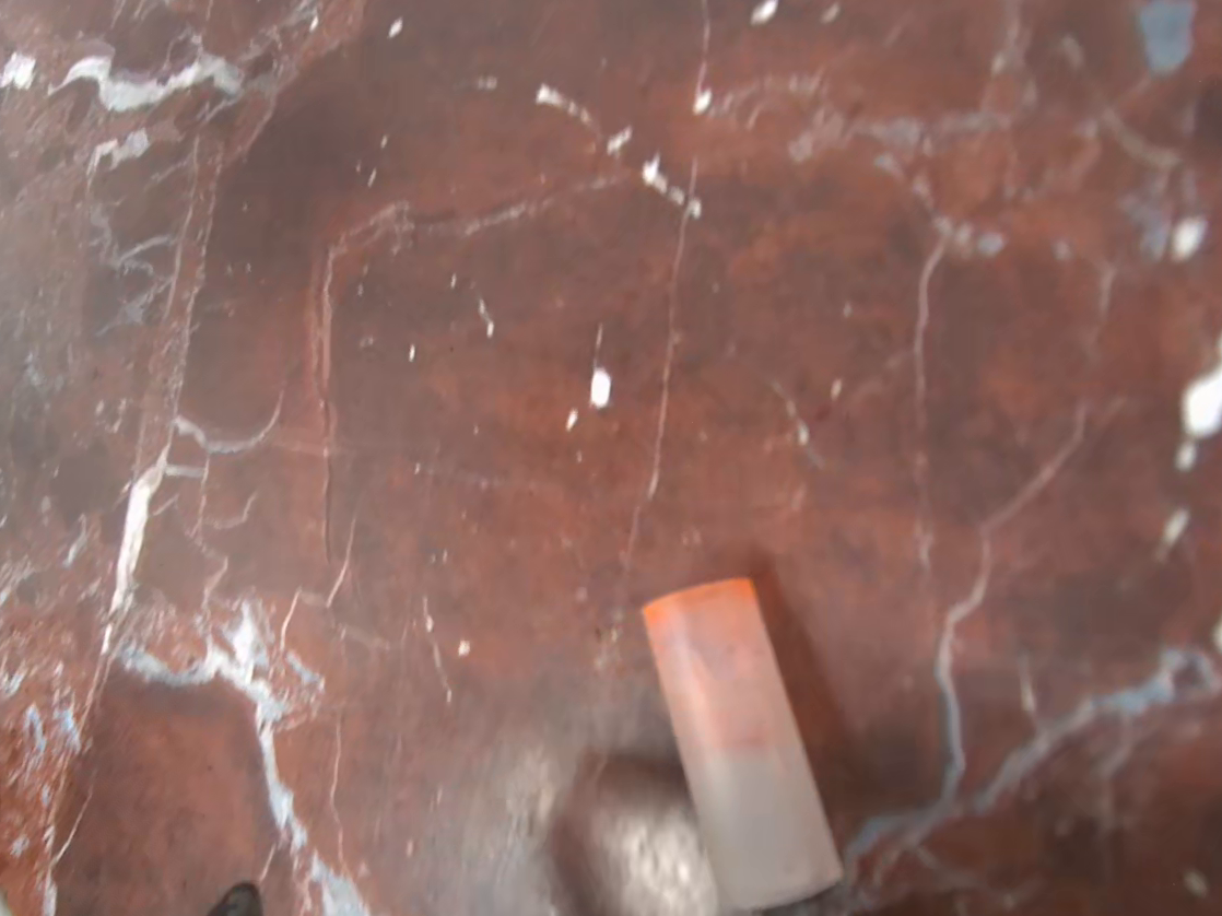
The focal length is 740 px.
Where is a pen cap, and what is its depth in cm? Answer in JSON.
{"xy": [730, 713], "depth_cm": 9.9}
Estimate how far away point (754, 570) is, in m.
0.104
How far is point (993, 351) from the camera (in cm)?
9.1
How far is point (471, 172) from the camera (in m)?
0.144
